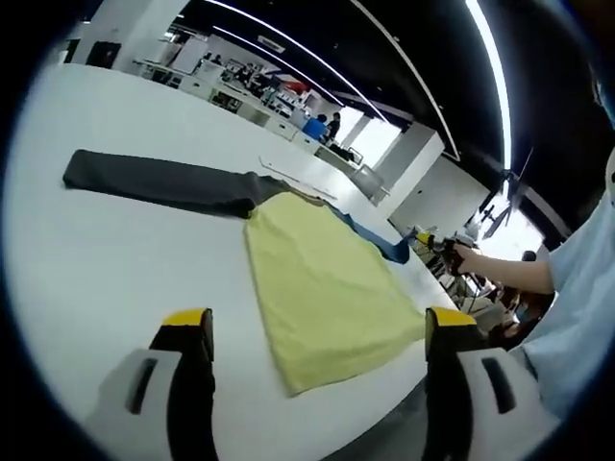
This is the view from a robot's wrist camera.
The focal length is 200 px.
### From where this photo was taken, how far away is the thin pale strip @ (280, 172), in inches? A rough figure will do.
about 21 in

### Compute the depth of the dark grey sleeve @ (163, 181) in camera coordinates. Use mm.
about 212 mm

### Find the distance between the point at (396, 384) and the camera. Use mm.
about 182 mm

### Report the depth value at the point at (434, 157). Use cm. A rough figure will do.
about 396 cm

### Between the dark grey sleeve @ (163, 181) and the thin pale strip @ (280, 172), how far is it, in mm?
about 350 mm

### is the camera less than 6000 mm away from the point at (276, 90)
yes

